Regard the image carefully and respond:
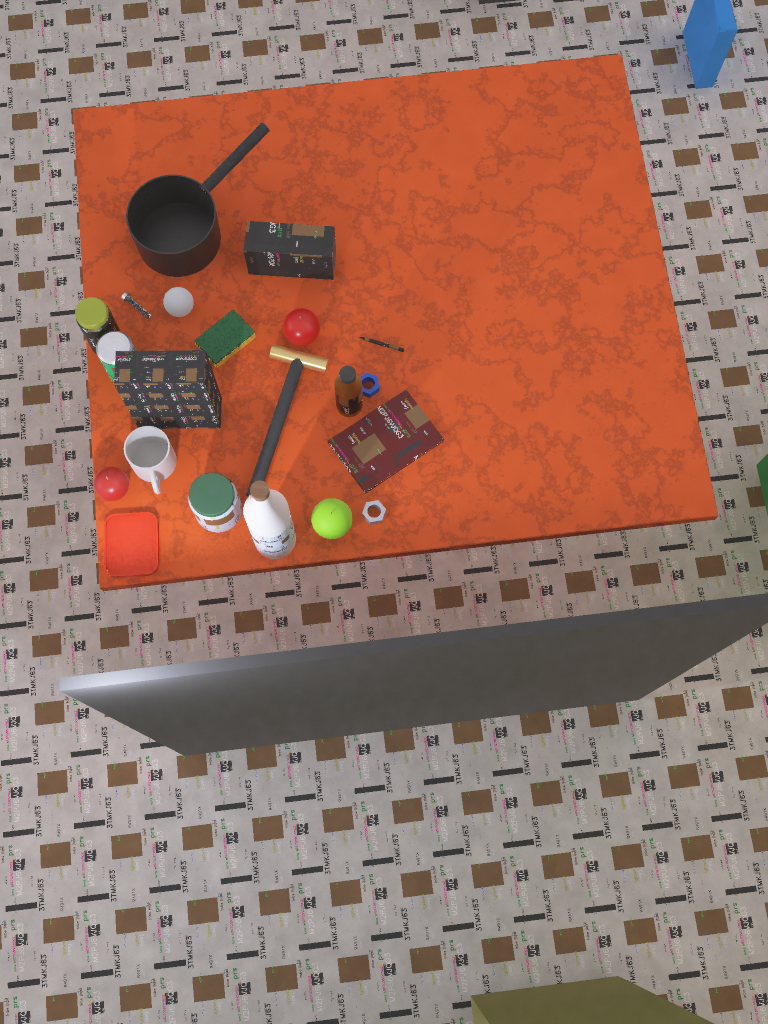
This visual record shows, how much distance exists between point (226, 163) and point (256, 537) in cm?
75.0

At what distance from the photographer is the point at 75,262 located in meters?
3.336

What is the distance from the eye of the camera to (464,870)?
9.447 ft

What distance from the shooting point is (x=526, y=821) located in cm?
291.3

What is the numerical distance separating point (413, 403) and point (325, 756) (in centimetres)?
112.0

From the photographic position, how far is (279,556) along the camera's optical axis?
2127 millimetres

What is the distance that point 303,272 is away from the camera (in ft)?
7.468

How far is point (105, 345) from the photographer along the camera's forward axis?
6.968 feet

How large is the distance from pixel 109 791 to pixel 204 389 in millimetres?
1331

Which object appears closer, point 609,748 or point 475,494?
point 475,494

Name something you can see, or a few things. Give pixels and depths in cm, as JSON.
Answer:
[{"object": "tray", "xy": [131, 544], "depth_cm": 214.3}, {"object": "bottle", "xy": [269, 521], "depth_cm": 194.2}]

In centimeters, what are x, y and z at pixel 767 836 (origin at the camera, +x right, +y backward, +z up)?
(94.6, -290.6, -80.1)

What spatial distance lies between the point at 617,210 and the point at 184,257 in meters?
0.858

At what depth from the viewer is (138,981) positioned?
2804 mm

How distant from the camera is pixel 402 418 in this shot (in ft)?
7.241

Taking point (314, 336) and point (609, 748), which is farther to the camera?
point (609, 748)

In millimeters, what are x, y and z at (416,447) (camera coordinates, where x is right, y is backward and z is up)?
(60, -2191, 120)

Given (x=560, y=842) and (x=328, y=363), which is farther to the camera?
(x=560, y=842)
